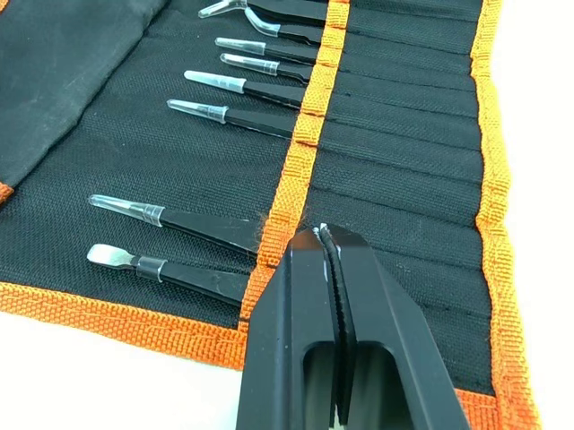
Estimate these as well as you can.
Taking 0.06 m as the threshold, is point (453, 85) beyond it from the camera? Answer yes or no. Yes
